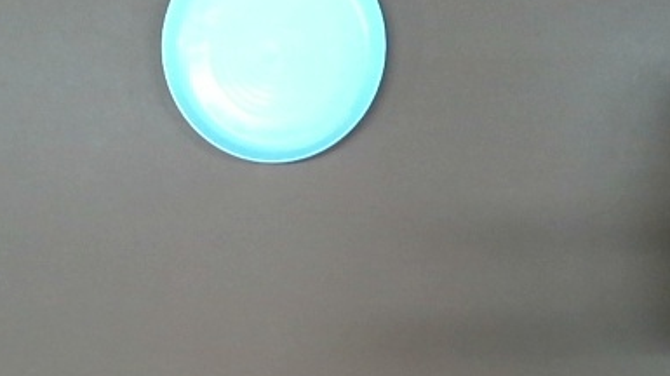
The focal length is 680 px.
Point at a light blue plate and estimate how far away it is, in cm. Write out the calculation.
Location: (274, 25)
Endpoints: (162, 46), (385, 46)
Apparent size = 385 - 162 = 223 px
Real size: about 18.5 cm
Depth = focal length * real size / apparent size = 680 * 18.5 / 223 = 56.4 cm
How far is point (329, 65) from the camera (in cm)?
56.5
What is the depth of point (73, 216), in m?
0.610
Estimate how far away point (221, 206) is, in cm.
60.0
